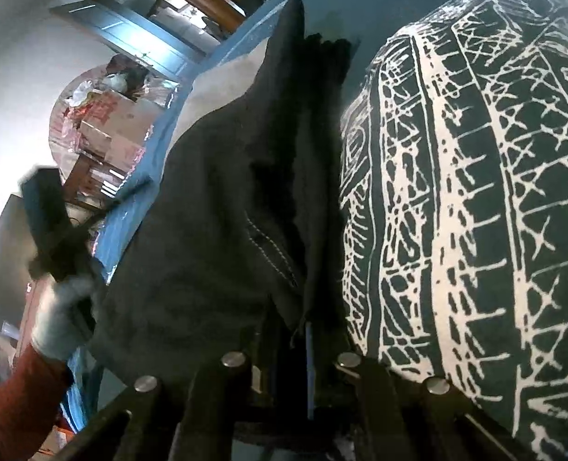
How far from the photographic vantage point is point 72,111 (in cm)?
148.3

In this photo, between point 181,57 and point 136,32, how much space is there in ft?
1.82

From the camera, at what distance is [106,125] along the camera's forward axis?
5.017 ft

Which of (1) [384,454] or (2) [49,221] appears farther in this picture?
(2) [49,221]

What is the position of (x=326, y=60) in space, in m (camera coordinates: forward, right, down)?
(0.153, 0.026, -0.107)

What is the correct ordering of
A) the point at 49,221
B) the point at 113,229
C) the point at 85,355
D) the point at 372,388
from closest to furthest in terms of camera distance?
1. the point at 372,388
2. the point at 49,221
3. the point at 85,355
4. the point at 113,229

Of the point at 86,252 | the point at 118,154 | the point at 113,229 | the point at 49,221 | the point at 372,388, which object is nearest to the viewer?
the point at 372,388

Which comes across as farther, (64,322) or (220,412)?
(64,322)

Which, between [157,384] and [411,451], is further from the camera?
[157,384]

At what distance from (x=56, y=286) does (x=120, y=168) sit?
5.929ft

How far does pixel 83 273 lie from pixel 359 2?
1.179 ft

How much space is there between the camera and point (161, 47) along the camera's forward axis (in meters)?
2.06

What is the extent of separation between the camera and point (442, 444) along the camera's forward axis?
4.1 centimetres

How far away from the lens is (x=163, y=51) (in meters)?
2.05

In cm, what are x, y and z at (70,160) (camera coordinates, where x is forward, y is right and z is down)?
(157.0, -153.9, -51.5)

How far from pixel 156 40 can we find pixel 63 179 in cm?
155.2

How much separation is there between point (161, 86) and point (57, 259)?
219.0cm

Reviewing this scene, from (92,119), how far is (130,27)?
126.0cm

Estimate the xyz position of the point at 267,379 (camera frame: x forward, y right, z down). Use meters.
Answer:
(0.076, -0.005, 0.044)

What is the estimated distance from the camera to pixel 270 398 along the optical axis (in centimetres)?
7.0

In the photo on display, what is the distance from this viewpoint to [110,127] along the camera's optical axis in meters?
1.54

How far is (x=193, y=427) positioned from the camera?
0.169 ft

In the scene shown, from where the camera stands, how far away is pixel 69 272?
0.23 meters
